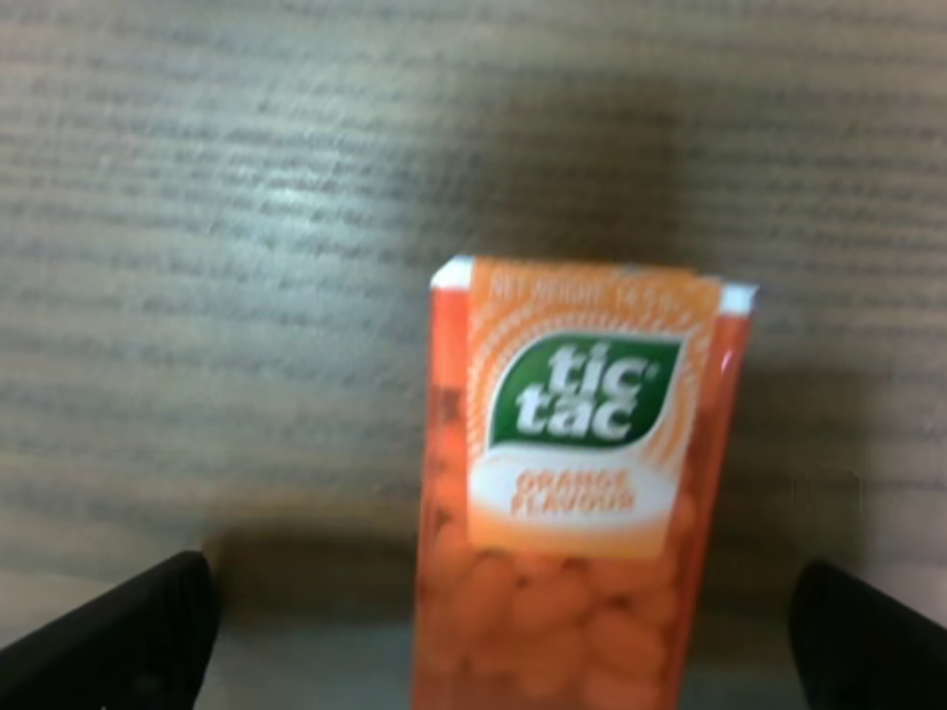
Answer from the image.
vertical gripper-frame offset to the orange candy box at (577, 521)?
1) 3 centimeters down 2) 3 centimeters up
2
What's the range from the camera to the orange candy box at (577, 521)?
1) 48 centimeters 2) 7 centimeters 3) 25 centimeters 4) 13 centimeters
2
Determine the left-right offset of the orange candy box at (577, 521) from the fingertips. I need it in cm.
1 centimeter to the right
